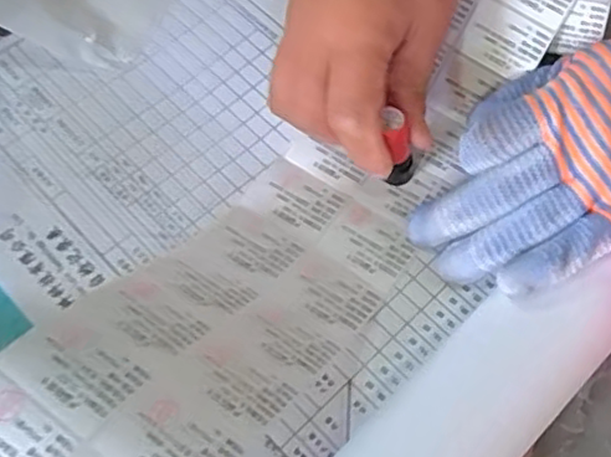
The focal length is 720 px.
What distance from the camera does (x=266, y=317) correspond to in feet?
1.00

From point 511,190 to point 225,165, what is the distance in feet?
0.46

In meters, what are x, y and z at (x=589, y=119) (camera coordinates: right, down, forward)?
(0.124, -0.047, 0.293)

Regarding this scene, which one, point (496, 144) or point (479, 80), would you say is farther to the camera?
point (479, 80)

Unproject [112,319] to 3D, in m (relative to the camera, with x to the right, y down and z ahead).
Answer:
(-0.067, 0.032, 0.282)

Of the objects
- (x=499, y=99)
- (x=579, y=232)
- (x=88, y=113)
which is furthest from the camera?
(x=88, y=113)

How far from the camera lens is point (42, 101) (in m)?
0.39

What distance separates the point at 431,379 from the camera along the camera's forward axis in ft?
0.93

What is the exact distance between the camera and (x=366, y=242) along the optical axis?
0.33 m

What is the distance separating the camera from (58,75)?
0.39m

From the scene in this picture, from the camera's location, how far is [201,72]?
38.7 cm

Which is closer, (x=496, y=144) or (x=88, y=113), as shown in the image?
(x=496, y=144)

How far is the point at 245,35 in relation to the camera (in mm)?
392

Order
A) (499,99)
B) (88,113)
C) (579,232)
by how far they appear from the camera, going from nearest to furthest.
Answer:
(579,232), (499,99), (88,113)

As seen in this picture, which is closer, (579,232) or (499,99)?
(579,232)

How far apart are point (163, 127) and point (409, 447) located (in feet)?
0.66

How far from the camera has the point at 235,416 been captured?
266mm

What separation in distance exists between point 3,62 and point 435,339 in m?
0.26

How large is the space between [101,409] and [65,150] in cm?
15.6

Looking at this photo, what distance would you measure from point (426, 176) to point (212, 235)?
103 mm

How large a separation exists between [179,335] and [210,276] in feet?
0.12

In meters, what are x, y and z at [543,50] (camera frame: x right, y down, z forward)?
(0.116, -0.087, 0.331)

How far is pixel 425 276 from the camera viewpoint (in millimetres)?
324
